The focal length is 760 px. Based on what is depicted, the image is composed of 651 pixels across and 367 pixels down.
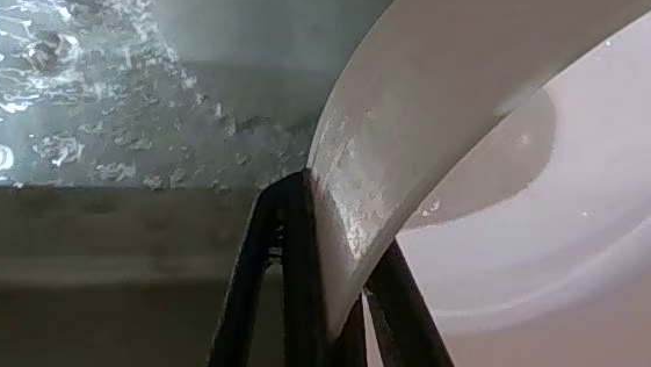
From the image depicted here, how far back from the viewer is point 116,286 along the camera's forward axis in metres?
0.394

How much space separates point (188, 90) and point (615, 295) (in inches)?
10.25

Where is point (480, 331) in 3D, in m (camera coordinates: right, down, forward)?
(0.035, 0.034, 0.175)

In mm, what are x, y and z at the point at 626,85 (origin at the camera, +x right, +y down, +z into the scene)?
(57, -19, 153)

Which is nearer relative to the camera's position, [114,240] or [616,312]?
[616,312]

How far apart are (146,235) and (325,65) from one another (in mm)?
135

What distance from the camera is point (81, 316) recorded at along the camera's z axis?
14.47 inches

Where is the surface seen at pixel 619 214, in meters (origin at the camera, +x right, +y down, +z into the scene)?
(0.064, 0.007, 0.172)

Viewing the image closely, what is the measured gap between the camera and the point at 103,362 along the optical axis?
0.342 meters

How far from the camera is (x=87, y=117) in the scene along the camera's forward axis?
1.193 ft

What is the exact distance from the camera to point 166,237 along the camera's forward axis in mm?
410

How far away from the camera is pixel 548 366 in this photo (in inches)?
6.79

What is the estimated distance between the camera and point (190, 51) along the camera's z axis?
0.378 meters

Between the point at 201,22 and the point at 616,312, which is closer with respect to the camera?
the point at 616,312

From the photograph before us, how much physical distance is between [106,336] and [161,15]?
0.522ft

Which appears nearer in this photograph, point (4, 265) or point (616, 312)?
point (616, 312)

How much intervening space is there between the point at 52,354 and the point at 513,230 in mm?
248

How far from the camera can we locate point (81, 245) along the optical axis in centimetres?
38.6

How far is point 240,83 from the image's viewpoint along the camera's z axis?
399mm

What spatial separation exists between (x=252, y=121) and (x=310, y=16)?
2.47 inches

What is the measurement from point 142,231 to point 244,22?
123 mm
